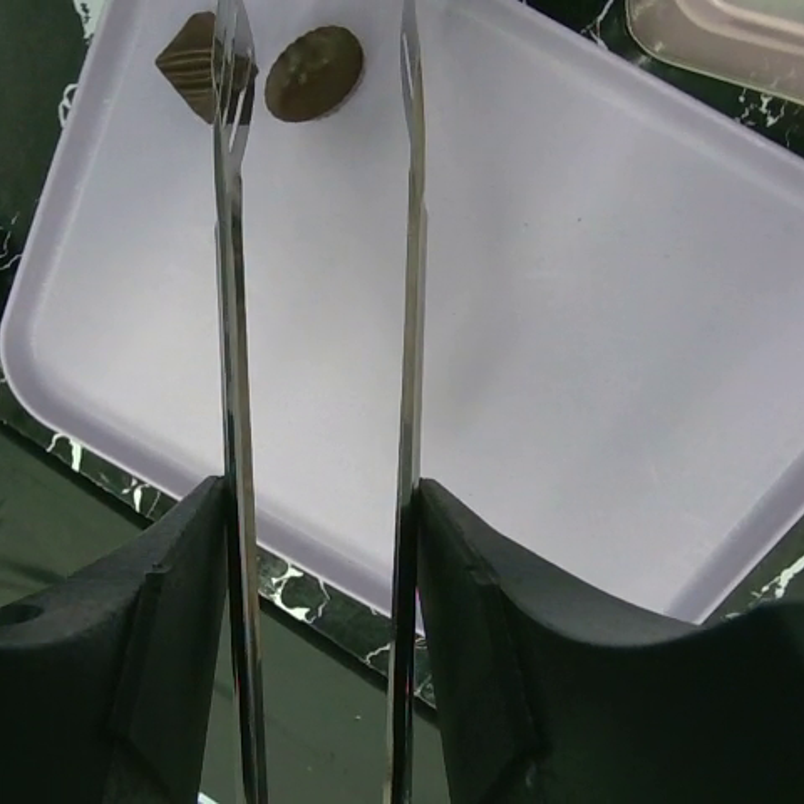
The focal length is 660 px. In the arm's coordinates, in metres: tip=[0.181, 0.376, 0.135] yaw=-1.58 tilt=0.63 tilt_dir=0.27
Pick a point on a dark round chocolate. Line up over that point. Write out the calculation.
Dark round chocolate: pixel (315, 74)
Spot straight below the gripper: (383, 380)
Offset right in the image: about -0.021 m
Offset up in the image: about 0.108 m
Image right, in the arm's axes = (cos(yaw), sin(yaw)) = (cos(-1.58), sin(-1.58)) = (-0.009, -1.000)
Image up, in the arm's axes = (-sin(yaw), cos(yaw)) = (1.000, -0.009)
Move = offset right * image right + offset up * image up = -0.021 * (-0.009, -1.000) + 0.108 * (1.000, -0.009) = (0.108, 0.020) m
Target = tip + move = (0.181, 0.376) + (0.108, 0.020) = (0.289, 0.396) m
Length of the move = sqrt(0.108^2 + 0.020^2) = 0.110 m
Lined up before moving (within 0.02 m)? 0.110 >= 0.02, so no
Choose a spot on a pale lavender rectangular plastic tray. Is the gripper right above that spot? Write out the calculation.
Pale lavender rectangular plastic tray: pixel (644, 322)
Spot straight below the gripper: (383, 380)
Offset right in the image: about 0.095 m
Offset up in the image: about 0.026 m
Image right, in the arm's axes = (cos(yaw), sin(yaw)) = (cos(-1.58), sin(-1.58)) = (-0.009, -1.000)
Image up, in the arm's axes = (-sin(yaw), cos(yaw)) = (1.000, -0.009)
Move = offset right * image right + offset up * image up = 0.095 * (-0.009, -1.000) + 0.026 * (1.000, -0.009) = (0.025, -0.095) m
Target = tip + move = (0.181, 0.376) + (0.025, -0.095) = (0.206, 0.281) m
Length of the move = sqrt(0.025^2 + (-0.095)^2) = 0.098 m
Lined up (within 0.02 m)? 0.098 >= 0.02, so no
